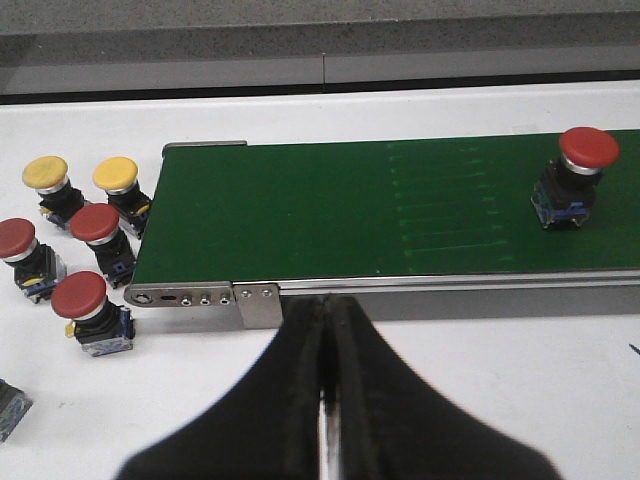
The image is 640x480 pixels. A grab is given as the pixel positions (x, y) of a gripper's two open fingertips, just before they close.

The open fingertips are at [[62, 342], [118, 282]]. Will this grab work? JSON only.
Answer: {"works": true}

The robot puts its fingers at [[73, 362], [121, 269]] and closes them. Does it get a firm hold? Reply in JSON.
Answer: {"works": true}

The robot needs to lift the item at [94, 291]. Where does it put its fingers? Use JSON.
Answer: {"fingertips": [[56, 337], [127, 286]]}

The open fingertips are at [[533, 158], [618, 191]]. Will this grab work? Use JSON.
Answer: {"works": true}

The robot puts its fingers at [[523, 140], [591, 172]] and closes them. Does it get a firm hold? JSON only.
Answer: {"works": false, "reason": "finger_hits_object"}

